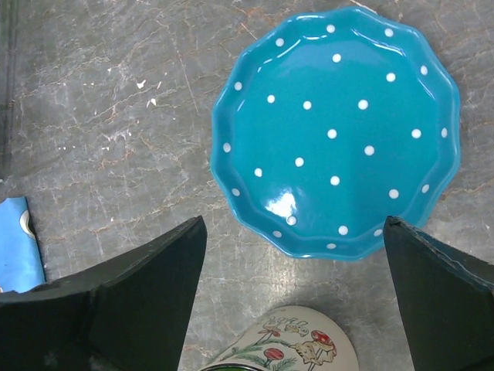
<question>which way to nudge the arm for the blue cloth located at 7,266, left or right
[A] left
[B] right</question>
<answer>[A] left</answer>
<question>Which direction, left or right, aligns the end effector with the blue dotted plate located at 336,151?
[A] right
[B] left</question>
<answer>[A] right</answer>
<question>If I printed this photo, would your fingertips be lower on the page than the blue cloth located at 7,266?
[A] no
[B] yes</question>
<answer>[A] no</answer>
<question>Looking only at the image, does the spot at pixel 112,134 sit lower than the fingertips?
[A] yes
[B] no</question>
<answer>[B] no</answer>
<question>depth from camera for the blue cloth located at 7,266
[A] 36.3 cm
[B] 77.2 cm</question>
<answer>[A] 36.3 cm</answer>
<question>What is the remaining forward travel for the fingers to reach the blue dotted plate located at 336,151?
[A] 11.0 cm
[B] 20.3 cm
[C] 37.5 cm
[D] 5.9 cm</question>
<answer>[A] 11.0 cm</answer>
